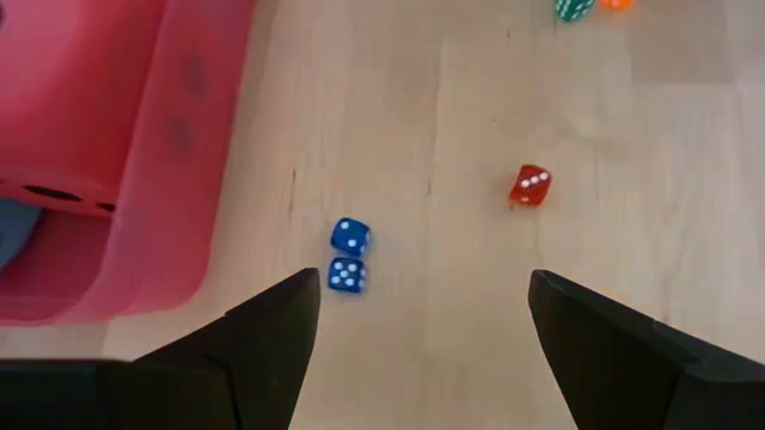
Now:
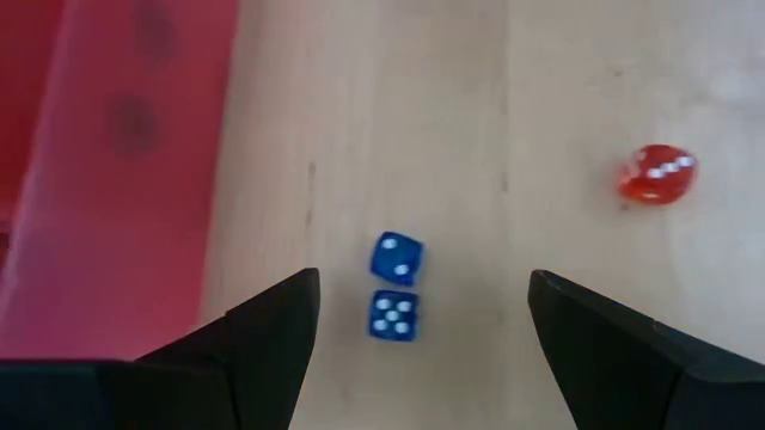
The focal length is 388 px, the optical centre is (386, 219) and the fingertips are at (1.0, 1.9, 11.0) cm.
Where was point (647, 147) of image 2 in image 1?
[522, 166]
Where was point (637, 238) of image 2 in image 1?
[518, 231]
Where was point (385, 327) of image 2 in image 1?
[338, 281]
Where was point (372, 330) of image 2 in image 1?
[330, 283]
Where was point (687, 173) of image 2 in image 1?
[545, 184]
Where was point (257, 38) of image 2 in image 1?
[261, 76]
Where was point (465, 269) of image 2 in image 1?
[398, 246]
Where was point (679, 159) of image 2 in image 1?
[540, 174]
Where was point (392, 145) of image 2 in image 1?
[352, 158]
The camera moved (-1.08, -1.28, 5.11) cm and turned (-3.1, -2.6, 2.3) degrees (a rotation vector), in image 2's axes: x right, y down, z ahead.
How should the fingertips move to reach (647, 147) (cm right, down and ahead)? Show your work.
Same point in image 1: (522, 166)
Lens distortion: small
With the camera's turn undone = (522, 166) rotated by (3.1, 2.6, -2.3) degrees = (541, 137)
Shift in x = 541 - 647 = -106 px
Pixels from centre = 541 - 386 = 155 px
Depth = (focal length * move right - pixels from centre * move ahead) / shift = (388 * (-1.08) - 155 * 5.11) / (-106) = (-419.04 - 792.05) / (-106) = -1211.09 / (-106) = 11.4 cm
Right of the camera = (x - centre x) * depth / focal length = (647 - 386) * 11.4 / 388 = 7.7 cm
Down from the camera = (y - centre y) * depth / focal length = (147 - 219) * 11.4 / 388 = -2.1 cm
From the fingertips = (right, down, depth) - fingertips = (7.7, -2.1, 11.4) - (1.0, 1.9, 11.0) = (6.7, -4.0, 0.4) cm
Between the fingers? no
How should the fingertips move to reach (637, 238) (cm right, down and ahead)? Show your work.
Same point in image 1: (518, 231)
Lens distortion: small
With the camera's turn undone = (518, 231) rotated by (3.1, 2.6, -2.3) degrees = (538, 204)
Shift in x = 538 - 637 = -99 px
Pixels from centre = 538 - 386 = 152 px
Depth = (focal length * move right - pixels from centre * move ahead) / shift = (388 * (-1.08) - 152 * 5.11) / (-99) = (-419.04 - 776.72) / (-99) = -1195.76 / (-99) = 12.1 cm
Right of the camera = (x - centre x) * depth / focal length = (637 - 386) * 12.1 / 388 = 7.8 cm
Down from the camera = (y - centre y) * depth / focal length = (238 - 219) * 12.1 / 388 = 0.6 cm
From the fingertips = (right, down, depth) - fingertips = (7.8, 0.6, 12.1) - (1.0, 1.9, 11.0) = (6.8, -1.3, 1.1) cm
Between the fingers? no
